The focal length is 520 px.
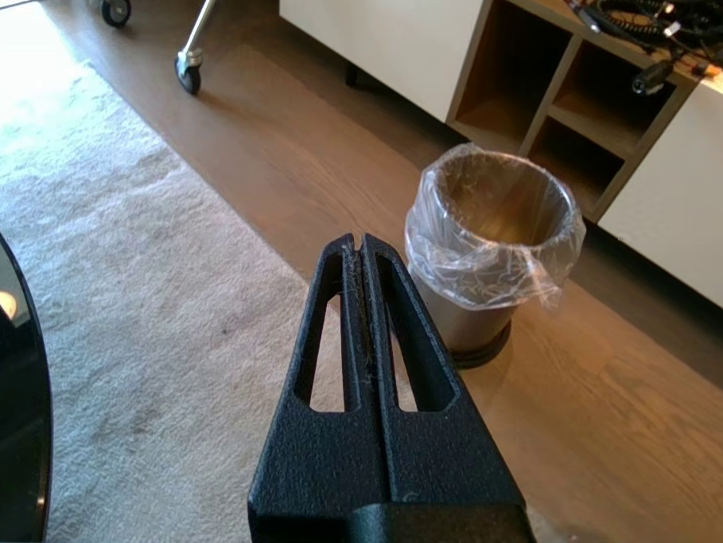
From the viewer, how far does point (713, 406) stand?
0.945m

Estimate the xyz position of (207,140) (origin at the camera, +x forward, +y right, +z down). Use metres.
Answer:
(1.218, -0.366, -0.310)

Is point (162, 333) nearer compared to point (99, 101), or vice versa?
point (162, 333)

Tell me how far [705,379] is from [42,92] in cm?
158.0

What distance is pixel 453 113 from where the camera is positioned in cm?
115.5

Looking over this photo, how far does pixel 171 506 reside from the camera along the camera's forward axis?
0.712 metres

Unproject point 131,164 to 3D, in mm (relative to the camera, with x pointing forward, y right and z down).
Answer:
(1133, -516, -240)

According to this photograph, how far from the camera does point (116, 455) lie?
2.432ft

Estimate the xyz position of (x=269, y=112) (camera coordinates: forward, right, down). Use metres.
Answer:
(1.319, -0.236, -0.402)

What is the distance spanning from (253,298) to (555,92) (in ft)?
2.134

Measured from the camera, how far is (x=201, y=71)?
1.396m

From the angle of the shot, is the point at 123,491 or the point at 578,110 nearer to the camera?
the point at 123,491

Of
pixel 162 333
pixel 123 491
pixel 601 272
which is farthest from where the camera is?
pixel 601 272

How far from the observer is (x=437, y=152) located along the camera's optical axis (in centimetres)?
130.6

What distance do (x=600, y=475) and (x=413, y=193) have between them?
2.183ft

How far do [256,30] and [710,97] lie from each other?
3.996 ft

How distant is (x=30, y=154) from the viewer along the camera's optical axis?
1.115 meters

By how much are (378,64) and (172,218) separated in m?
0.608

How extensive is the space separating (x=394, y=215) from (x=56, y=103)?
883 mm

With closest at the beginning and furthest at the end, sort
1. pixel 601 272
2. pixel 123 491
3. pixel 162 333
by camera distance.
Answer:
1. pixel 123 491
2. pixel 162 333
3. pixel 601 272

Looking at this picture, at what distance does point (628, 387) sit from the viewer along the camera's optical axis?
945 millimetres

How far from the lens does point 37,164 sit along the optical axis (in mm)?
1096

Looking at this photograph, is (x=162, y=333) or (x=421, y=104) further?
(x=421, y=104)
